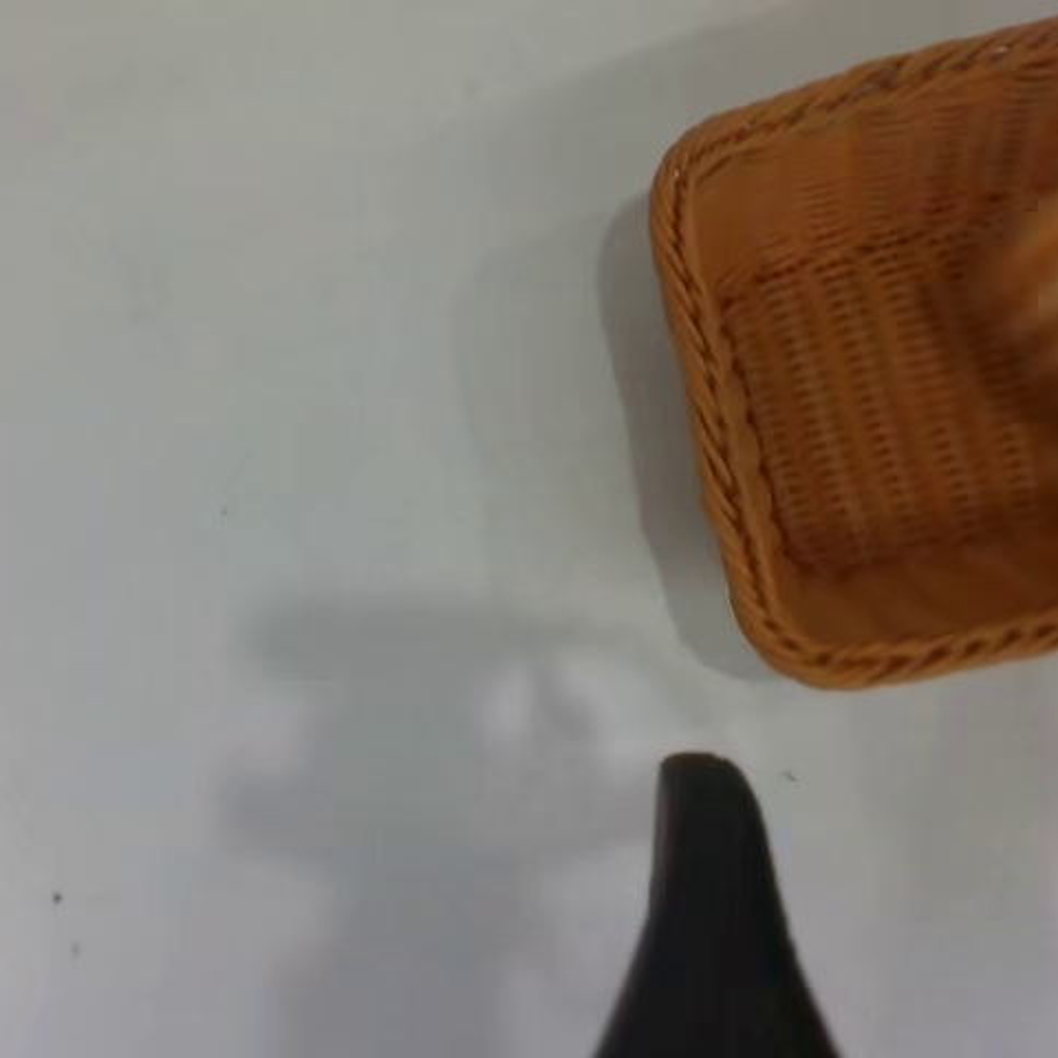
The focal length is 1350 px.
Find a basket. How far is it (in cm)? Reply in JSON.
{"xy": [911, 530], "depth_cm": 52.8}
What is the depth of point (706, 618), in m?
0.541
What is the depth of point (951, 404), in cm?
53.3
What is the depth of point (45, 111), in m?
0.551
